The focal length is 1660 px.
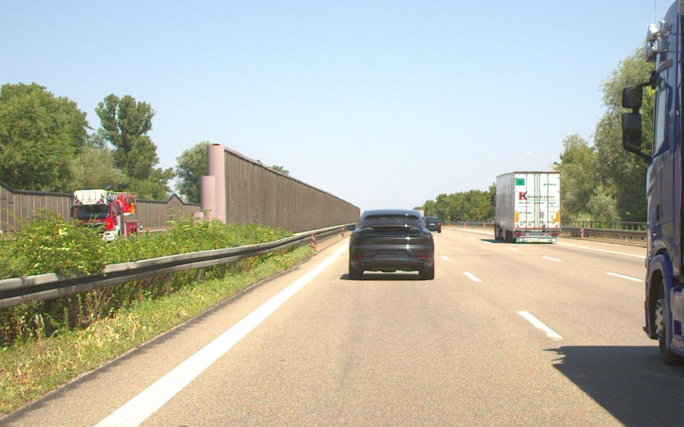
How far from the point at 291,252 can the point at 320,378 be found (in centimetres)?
3395

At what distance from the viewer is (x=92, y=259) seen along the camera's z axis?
20.3m

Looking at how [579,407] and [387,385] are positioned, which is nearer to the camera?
[579,407]

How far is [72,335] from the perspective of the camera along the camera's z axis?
1919 cm

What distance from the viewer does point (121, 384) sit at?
48.2ft

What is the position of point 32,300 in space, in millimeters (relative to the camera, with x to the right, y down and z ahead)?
(-3304, 919, 17736)

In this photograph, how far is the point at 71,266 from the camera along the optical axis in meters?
19.4

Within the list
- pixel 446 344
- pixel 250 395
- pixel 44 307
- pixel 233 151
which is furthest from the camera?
pixel 233 151

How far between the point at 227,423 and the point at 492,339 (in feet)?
28.1

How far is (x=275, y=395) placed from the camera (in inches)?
543

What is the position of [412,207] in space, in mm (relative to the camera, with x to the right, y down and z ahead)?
(1600, -127, 37704)

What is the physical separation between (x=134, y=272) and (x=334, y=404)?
1092cm

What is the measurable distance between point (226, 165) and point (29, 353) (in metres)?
31.1

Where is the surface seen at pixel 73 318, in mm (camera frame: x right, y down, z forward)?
(-3408, 1329, 21129)

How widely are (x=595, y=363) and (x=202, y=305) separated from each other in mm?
9672

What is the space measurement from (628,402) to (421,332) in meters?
7.66

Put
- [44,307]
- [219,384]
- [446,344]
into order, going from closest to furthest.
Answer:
1. [219,384]
2. [44,307]
3. [446,344]

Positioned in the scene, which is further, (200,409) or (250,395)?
(250,395)

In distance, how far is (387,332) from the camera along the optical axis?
2096 cm

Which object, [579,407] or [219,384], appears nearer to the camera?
[579,407]

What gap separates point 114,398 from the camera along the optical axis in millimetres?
13501

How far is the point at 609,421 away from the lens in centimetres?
1222

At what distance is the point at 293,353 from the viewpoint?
58.8 feet
